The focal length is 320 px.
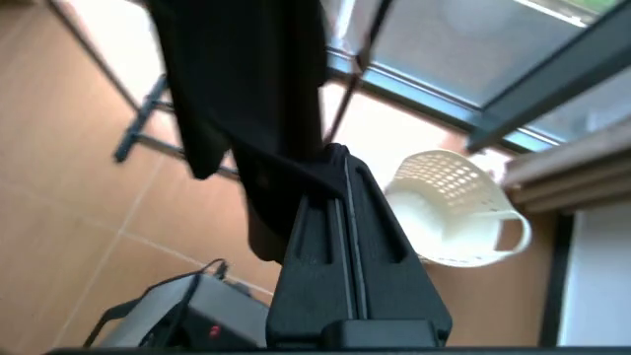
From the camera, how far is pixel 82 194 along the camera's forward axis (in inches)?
47.16

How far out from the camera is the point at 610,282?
108.2cm

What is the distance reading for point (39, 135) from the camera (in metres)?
1.24

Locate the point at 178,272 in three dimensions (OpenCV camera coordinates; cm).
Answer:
(-49.8, 34.8, 116.7)

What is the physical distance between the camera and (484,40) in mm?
1106

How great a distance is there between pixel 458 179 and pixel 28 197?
5.215ft

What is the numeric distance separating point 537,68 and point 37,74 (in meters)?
1.94

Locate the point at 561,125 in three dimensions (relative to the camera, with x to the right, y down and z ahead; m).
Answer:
(1.044, -0.221, 1.335)

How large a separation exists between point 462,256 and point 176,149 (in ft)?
3.77

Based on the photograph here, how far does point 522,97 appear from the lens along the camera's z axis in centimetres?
113.5

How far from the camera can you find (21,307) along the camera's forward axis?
1.07 meters

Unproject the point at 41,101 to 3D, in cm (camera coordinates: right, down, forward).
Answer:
(-111.0, -31.4, 128.0)

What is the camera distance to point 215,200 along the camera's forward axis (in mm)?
1250

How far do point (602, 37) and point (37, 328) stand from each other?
76.73 inches

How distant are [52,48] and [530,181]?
6.780 feet

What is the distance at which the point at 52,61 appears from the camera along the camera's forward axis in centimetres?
133.2

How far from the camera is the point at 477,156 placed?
1431 millimetres

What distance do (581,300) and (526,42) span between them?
94.3cm
